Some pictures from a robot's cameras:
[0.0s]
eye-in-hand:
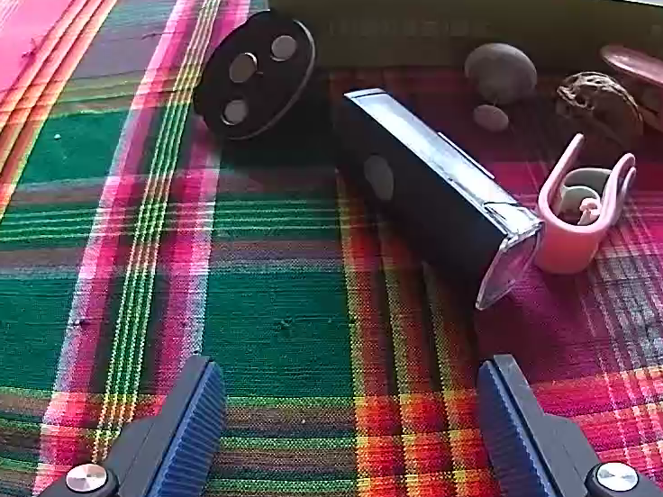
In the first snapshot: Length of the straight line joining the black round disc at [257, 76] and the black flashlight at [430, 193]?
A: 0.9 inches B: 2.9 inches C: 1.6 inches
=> B: 2.9 inches
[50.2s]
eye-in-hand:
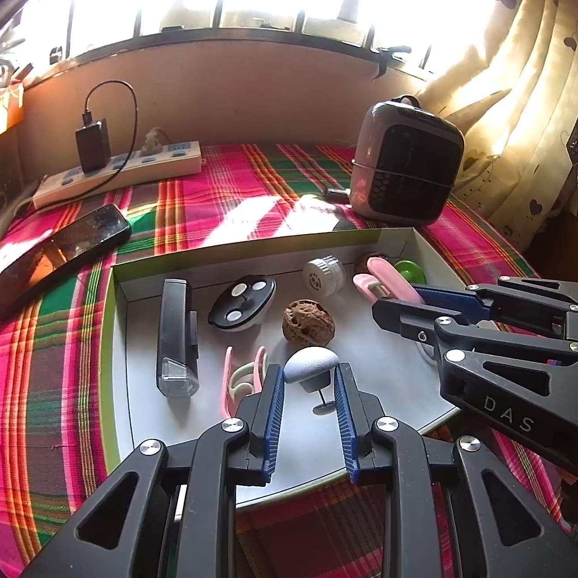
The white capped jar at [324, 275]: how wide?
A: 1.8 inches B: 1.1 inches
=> B: 1.1 inches
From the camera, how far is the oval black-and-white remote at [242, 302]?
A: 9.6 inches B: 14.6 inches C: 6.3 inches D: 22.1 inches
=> C: 6.3 inches
